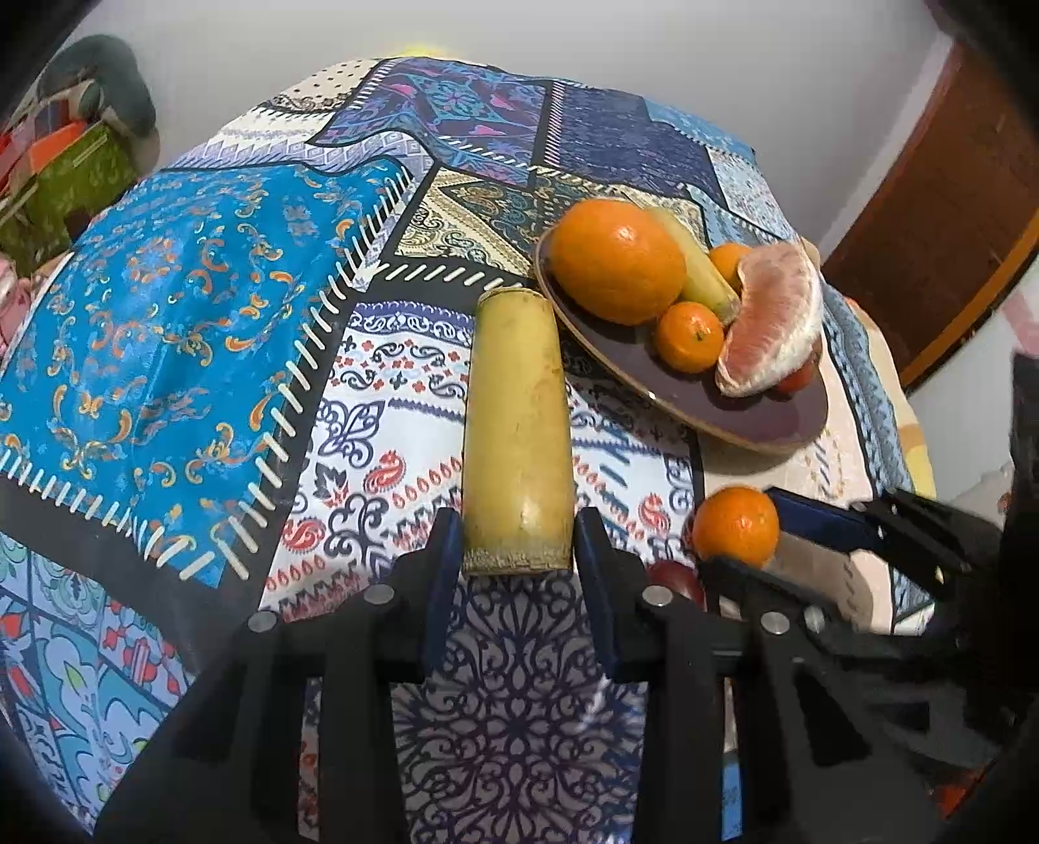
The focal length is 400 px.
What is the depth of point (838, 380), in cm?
23.6
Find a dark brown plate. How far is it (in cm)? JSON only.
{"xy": [770, 423], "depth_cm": 17.7}
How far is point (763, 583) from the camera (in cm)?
10.3
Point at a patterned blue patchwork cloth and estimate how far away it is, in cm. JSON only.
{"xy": [236, 388], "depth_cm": 13.3}
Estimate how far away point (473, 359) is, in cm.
15.1
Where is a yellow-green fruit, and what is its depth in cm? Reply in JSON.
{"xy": [705, 285], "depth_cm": 18.9}
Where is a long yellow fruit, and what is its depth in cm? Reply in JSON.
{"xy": [517, 467], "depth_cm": 11.5}
